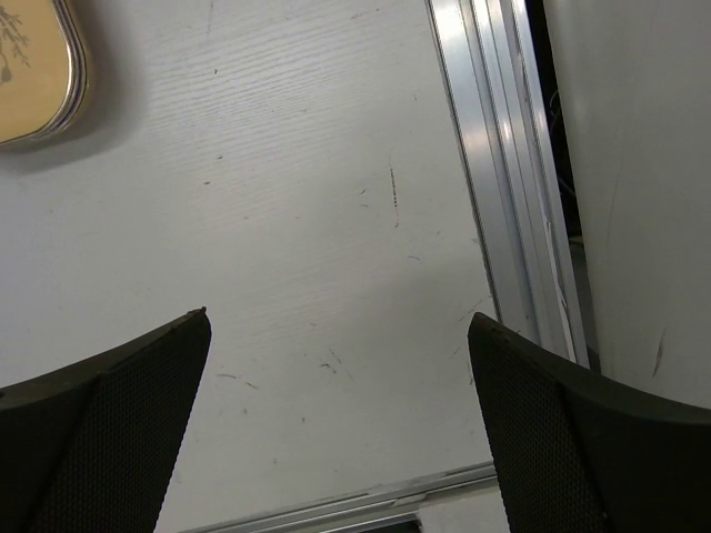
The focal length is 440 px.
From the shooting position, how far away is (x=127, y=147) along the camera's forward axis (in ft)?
1.073

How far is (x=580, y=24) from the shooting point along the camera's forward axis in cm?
27.2

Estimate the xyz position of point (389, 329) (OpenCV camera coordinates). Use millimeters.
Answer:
(28, 46, 361)

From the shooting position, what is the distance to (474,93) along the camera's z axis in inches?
12.74

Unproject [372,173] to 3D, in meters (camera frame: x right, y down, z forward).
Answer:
(0.013, -0.076, 0.331)

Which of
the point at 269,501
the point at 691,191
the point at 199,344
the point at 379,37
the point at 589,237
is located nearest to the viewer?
the point at 199,344

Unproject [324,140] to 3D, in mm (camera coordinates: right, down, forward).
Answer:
(-23, -99, 325)

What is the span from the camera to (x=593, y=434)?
7.1 centimetres

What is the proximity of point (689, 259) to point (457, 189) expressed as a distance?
15.4 cm

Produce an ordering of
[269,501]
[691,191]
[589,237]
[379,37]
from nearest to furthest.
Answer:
[691,191], [379,37], [589,237], [269,501]

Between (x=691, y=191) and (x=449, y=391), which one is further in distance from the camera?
(x=449, y=391)

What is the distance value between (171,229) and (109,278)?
0.068m

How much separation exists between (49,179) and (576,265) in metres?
0.428

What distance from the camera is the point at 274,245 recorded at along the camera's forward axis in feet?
1.132

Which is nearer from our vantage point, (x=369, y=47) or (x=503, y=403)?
(x=503, y=403)

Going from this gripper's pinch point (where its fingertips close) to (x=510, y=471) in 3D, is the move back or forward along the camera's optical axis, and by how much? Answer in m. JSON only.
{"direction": "back", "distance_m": 0.041}

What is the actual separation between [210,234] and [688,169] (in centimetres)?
31.2

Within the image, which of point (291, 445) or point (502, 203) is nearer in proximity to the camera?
point (502, 203)

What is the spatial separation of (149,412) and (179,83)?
0.929ft

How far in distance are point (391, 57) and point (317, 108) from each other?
0.212 feet

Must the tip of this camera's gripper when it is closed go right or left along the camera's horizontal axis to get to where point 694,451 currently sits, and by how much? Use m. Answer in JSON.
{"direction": "right", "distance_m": 0.046}

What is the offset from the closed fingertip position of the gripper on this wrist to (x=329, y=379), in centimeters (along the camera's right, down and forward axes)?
(-1.6, 7.4, 22.3)

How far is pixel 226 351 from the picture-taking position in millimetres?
367

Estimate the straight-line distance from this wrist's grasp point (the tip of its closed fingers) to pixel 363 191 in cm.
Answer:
20.2

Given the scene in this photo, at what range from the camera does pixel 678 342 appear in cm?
27.0

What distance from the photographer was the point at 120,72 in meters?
0.314

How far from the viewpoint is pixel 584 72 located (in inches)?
11.10
